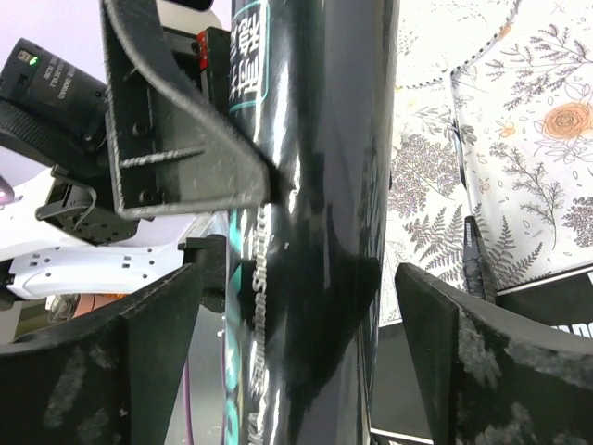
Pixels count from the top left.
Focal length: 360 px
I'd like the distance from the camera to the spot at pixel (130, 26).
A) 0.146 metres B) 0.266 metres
A
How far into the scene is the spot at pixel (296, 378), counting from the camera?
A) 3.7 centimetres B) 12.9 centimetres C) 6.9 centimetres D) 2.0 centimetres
B
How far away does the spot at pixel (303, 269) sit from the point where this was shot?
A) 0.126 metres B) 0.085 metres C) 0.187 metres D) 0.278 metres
A
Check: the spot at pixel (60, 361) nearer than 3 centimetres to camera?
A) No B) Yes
A
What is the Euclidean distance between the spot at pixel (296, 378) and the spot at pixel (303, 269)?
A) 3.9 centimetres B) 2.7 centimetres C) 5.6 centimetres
A
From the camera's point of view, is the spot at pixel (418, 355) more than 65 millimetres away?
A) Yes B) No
A
